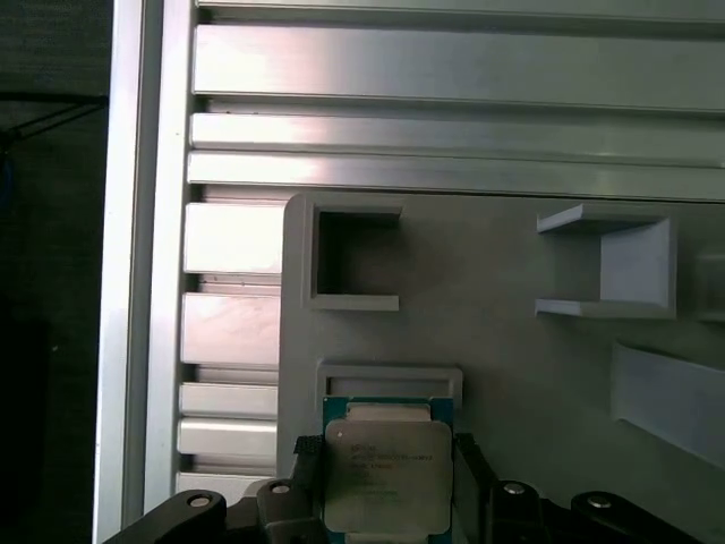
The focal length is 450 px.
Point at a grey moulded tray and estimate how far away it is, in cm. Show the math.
Location: (638, 243)
Endpoints: (605, 318), (607, 204)
Span in the image = sqrt((607 - 605)^2 + (318 - 204)^2) = 114 px
Physical span: about 3.9 cm
Distance = focal length * physical span / span in the image = 450 * 3.9 / 114 = 15.4 cm
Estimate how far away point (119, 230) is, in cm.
19.8
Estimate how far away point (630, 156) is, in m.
0.197
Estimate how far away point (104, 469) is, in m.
0.197
